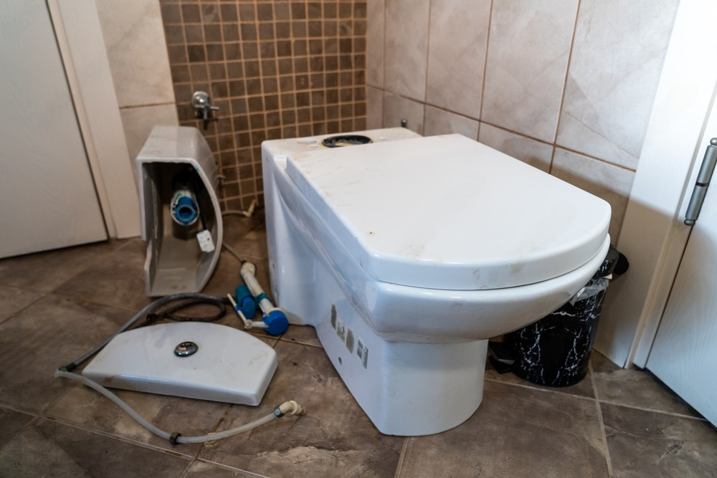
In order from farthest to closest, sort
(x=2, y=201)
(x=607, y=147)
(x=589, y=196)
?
(x=2, y=201), (x=607, y=147), (x=589, y=196)

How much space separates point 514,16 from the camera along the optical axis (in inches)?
39.9

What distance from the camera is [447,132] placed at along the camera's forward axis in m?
1.28

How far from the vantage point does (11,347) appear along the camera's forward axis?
1.05m

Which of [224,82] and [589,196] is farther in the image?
[224,82]

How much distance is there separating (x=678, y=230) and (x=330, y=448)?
673mm

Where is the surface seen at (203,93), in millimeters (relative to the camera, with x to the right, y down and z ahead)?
(-423, -397, 1401)

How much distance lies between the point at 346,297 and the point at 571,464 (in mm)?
438

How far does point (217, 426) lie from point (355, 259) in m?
0.45

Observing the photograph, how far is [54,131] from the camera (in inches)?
51.6

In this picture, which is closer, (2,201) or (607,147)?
(607,147)

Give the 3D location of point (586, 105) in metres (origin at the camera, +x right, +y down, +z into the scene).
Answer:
(0.41, -0.24, 0.92)

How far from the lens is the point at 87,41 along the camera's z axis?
4.12ft

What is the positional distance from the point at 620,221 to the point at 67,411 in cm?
103

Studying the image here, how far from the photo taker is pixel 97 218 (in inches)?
57.0

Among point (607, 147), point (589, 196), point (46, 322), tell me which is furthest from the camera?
point (46, 322)

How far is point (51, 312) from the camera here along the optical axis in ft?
3.80

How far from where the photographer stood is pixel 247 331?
1.10 metres

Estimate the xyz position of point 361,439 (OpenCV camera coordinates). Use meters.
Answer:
(0.00, 0.33, 0.84)

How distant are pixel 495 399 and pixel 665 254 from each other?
38 centimetres

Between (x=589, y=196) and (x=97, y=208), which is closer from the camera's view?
(x=589, y=196)

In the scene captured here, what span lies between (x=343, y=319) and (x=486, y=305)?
1.26 ft

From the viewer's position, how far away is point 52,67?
1255 millimetres
